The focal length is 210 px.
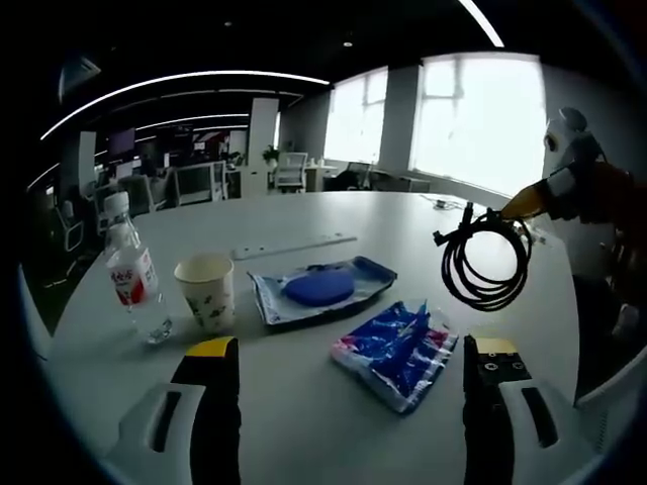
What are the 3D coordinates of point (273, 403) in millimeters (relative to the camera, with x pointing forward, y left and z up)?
(149, 64, -139)

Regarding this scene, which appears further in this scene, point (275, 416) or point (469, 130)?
point (469, 130)

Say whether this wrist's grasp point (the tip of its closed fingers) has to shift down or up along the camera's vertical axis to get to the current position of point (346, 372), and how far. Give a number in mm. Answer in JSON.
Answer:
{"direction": "down", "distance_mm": 75}

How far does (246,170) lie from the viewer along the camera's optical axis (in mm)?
2603

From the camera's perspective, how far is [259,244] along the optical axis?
0.451m

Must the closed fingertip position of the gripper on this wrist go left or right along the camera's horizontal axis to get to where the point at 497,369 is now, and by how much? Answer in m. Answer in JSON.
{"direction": "right", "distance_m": 0.070}

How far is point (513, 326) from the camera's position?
25.3cm

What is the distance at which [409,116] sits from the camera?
241.3 cm

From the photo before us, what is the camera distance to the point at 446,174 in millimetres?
2227

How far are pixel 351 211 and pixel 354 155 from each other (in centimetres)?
314.0

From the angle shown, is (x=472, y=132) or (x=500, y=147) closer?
(x=500, y=147)

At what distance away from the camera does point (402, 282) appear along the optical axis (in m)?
0.364

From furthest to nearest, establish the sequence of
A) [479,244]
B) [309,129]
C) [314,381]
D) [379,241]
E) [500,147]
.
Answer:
[309,129] > [500,147] > [479,244] > [379,241] > [314,381]

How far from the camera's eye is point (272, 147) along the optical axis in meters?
3.250

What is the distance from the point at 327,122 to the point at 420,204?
12.269 feet

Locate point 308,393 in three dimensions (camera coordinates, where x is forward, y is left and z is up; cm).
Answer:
(16.6, 3.3, -13.4)

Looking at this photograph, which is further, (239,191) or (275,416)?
(239,191)

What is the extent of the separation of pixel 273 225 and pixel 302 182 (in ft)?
9.179

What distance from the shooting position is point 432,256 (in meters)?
0.481

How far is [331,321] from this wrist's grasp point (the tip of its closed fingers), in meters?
0.144

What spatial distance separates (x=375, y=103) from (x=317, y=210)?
318.0 cm

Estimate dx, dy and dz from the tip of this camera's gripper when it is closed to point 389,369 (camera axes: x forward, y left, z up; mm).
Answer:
(58, -47, -66)

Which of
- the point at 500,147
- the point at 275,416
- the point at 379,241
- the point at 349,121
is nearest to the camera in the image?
the point at 275,416

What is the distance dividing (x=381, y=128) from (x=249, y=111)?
12.638 ft

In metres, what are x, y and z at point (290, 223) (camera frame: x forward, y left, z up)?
(0.586, 0.150, 0.072)

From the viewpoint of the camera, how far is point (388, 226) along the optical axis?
651mm

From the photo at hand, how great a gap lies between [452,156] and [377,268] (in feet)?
7.892
